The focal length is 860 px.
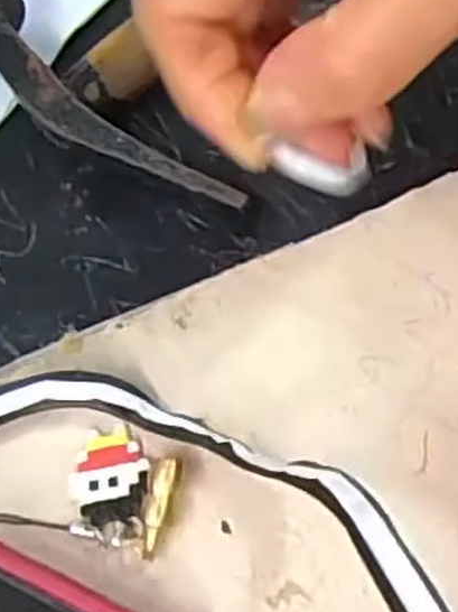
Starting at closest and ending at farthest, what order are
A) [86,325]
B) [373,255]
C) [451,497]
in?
[451,497], [373,255], [86,325]

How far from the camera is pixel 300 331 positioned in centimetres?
24.8

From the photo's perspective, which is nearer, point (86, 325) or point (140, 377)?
point (140, 377)

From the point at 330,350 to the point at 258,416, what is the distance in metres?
0.03

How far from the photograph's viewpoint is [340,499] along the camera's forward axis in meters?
0.20

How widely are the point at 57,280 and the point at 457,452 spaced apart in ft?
0.46

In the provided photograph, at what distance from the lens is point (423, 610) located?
0.562 ft

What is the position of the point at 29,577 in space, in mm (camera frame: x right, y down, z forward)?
(-49, 66, 228)

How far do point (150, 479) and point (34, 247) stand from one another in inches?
3.94

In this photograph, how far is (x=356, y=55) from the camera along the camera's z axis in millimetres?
165

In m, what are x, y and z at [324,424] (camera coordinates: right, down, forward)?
(0.026, 0.031, 0.239)

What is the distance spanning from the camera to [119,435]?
0.25 m

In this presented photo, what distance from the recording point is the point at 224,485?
0.788 feet

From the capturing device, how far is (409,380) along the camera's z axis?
239mm

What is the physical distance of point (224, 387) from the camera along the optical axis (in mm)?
247

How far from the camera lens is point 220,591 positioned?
23.3 centimetres

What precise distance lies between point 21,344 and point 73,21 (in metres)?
0.13

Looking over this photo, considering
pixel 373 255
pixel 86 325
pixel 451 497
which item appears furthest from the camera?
pixel 86 325

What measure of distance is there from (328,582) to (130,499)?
5.6 centimetres

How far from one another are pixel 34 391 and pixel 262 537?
7.2 cm

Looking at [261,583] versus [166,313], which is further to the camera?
[166,313]

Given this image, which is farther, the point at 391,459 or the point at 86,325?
the point at 86,325

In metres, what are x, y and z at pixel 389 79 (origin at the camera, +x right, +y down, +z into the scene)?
(0.032, -0.046, 0.167)
